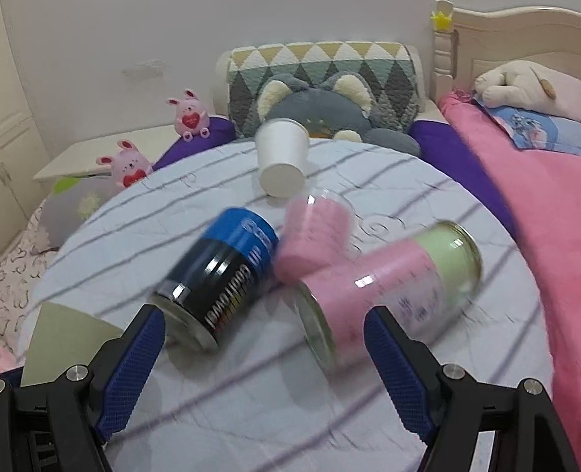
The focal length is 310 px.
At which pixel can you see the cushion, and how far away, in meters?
[73, 214], 0.964 meters

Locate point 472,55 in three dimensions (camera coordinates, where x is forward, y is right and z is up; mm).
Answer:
(898, 717, 680)

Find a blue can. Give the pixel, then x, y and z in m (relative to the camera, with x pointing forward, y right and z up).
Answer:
[218, 277], at (0.213, -0.050, -0.030)

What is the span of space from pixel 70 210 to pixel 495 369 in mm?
1278

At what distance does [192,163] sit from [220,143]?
1.707ft

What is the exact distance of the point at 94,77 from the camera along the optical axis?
3.937 ft

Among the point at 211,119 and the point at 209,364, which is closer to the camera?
the point at 209,364

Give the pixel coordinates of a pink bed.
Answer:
(572, 236)

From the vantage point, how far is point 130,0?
0.93 metres

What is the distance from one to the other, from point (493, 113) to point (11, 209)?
242.3cm

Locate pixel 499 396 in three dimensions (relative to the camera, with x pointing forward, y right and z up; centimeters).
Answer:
(6.6, 6.1, -4.6)

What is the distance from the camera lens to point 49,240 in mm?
979

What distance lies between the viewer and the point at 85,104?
1314 mm

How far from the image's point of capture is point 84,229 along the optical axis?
1.184 ft

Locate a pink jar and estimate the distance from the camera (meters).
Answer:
[390,287], 0.182 meters

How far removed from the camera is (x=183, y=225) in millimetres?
346

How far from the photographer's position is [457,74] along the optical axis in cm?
96.6

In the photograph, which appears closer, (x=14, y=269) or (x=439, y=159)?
(x=439, y=159)

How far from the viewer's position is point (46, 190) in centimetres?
126.7

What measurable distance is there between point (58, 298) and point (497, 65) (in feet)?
4.74

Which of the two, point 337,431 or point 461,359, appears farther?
point 461,359
